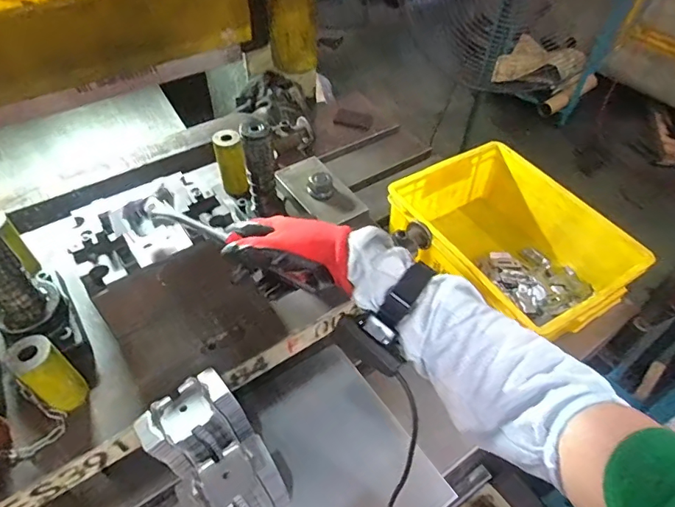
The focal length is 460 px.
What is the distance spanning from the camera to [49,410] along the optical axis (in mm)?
501

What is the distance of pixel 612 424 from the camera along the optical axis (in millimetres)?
309

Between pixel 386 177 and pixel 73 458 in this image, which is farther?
pixel 386 177

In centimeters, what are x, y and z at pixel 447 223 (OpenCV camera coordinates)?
(22.2, -6.0, 92.8)

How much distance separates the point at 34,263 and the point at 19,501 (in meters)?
0.298

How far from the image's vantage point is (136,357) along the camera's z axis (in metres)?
0.554

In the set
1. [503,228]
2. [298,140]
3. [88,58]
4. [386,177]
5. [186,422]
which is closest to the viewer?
[88,58]

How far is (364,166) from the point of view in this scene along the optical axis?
1040 millimetres

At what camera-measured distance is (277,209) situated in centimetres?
67.5

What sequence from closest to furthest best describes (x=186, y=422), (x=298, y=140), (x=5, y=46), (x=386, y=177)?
(x=5, y=46) → (x=186, y=422) → (x=298, y=140) → (x=386, y=177)

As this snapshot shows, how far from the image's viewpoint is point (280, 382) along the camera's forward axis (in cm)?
67.2

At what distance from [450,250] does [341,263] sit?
1.034 ft

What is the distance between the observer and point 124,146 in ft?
3.953

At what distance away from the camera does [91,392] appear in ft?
1.735

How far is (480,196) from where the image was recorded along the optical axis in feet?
3.064

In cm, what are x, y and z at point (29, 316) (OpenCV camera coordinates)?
(-34.9, 7.1, 53.4)

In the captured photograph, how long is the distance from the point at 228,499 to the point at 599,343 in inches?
27.37

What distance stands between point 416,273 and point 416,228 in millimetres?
253

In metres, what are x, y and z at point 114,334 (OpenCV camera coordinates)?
(-0.268, 0.098, 0.564)

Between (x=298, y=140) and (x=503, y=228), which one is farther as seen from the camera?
(x=503, y=228)

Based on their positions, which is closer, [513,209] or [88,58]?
[88,58]

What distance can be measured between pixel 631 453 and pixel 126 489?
0.558m

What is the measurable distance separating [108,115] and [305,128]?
689 millimetres
